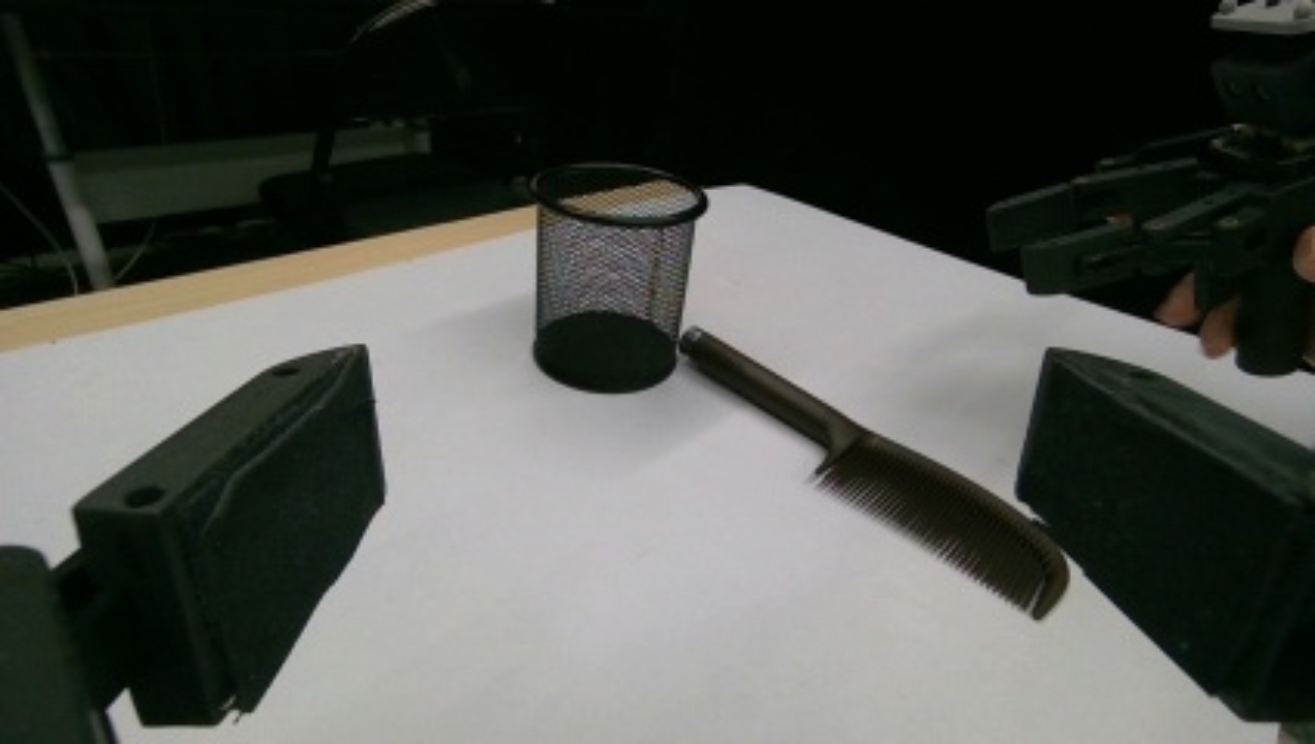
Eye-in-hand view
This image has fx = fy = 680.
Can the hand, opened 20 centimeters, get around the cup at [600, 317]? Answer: yes
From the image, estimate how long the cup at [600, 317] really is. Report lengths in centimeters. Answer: around 12.8 centimeters
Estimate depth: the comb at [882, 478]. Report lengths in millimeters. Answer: Estimated at 319 millimeters.
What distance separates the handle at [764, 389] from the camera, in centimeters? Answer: About 35.5 centimeters.
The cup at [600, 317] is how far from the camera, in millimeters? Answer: Roughly 339 millimeters.
